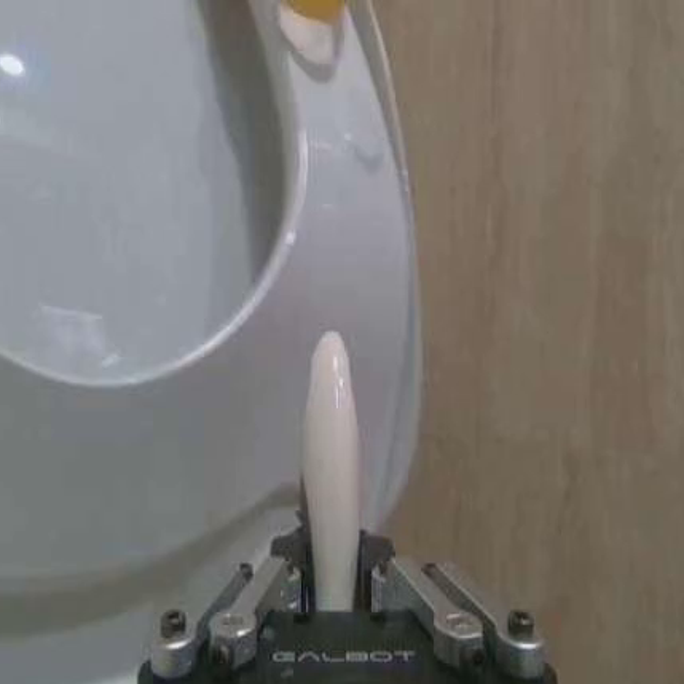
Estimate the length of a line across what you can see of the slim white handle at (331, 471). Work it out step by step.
Actual span ≈ 1.9 cm
Opposite edges: (303, 471), (357, 471)
Span in the image = 357 - 303 = 54 px
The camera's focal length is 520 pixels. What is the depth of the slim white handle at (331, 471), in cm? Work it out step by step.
Depth = focal length × actual span / span in the image = 520 × 1.9 / 54 = 18.3 cm
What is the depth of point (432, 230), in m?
0.609
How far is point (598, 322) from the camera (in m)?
0.458
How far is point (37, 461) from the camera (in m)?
0.195
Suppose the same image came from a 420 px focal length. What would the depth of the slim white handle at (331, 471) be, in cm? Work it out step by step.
Depth = focal length × actual span / span in the image = 420 × 1.9 / 54 = 14.8 cm
